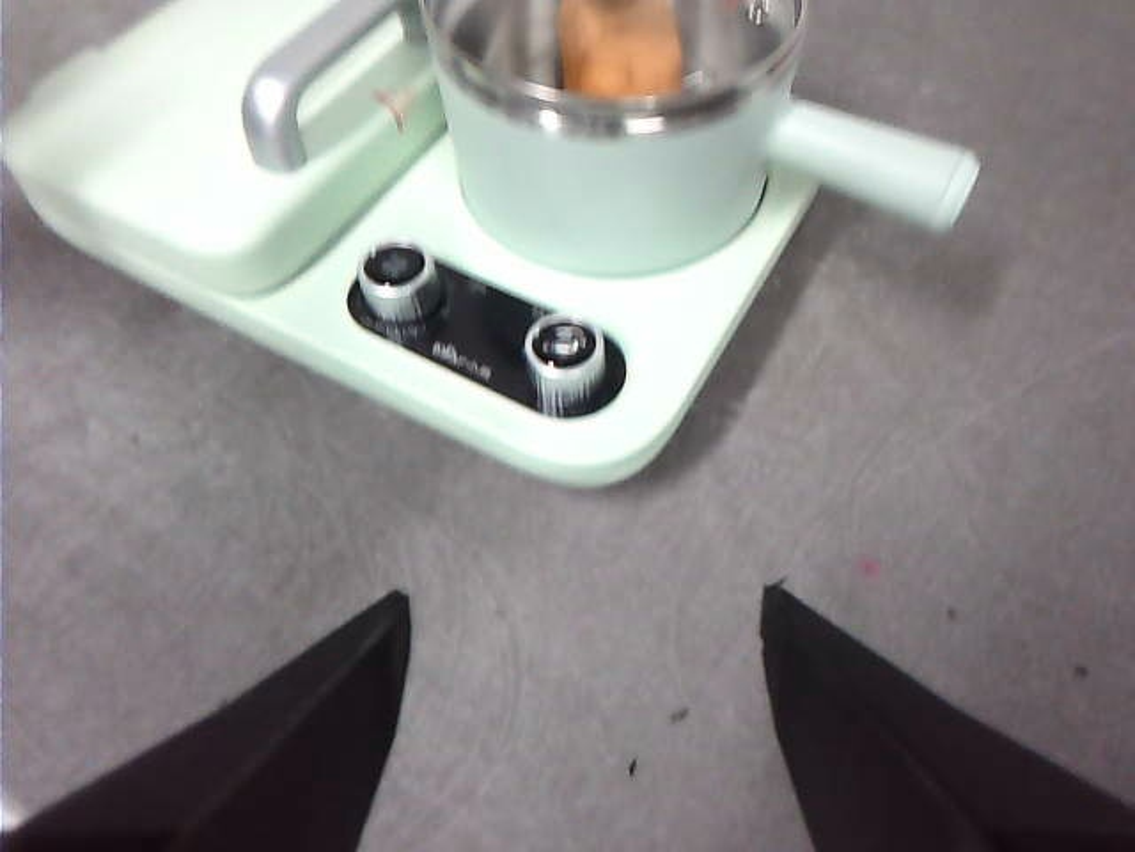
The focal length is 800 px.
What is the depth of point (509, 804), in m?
0.303
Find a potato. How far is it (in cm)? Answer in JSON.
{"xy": [621, 48], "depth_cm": 32.8}
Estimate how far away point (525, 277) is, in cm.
36.9
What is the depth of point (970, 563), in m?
0.350
